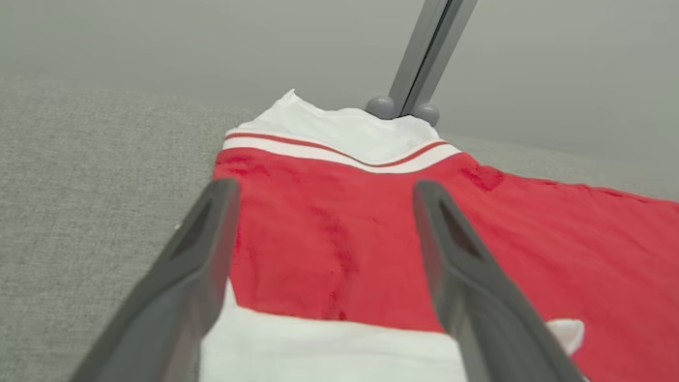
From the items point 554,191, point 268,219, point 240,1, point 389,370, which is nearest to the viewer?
point 389,370

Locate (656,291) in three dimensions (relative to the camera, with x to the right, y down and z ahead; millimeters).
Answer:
(182, 58, 270)

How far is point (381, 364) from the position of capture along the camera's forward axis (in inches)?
7.14

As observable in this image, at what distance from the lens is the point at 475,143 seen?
387mm

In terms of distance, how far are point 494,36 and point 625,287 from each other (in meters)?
0.432

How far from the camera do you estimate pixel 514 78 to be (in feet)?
2.155

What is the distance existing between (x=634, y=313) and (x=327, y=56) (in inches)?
17.88

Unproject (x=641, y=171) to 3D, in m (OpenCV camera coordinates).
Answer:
(0.272, -0.017, 0.418)

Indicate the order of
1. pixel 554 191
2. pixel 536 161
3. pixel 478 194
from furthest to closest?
pixel 536 161 → pixel 554 191 → pixel 478 194

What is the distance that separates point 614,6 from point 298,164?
0.553 metres

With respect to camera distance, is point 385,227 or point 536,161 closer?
point 385,227

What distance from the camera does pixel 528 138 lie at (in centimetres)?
73.5

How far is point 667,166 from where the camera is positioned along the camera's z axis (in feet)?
2.671

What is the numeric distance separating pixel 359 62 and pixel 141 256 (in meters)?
0.464

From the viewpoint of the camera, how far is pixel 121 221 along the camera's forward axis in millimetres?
213

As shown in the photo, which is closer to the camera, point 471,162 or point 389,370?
point 389,370

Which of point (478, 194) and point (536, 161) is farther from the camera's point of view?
point (536, 161)

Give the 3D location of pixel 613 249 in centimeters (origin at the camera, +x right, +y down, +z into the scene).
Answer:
(17.0, 3.6, 29.2)

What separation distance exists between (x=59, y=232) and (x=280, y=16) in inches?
16.62

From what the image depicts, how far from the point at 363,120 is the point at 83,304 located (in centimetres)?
23.0

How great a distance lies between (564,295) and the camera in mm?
248

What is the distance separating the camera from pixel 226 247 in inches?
3.71

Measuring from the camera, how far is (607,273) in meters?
0.270
